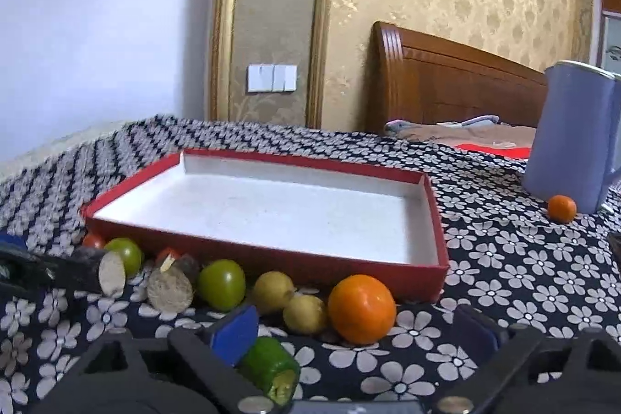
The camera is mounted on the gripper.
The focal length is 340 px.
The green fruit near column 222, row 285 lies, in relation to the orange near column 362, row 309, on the left side of it in the image.
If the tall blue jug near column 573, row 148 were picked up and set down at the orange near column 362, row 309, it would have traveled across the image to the left.
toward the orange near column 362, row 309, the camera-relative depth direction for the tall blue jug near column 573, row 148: closer
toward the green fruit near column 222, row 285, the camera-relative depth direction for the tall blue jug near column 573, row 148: closer
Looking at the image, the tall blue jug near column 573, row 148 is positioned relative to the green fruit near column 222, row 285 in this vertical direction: up.
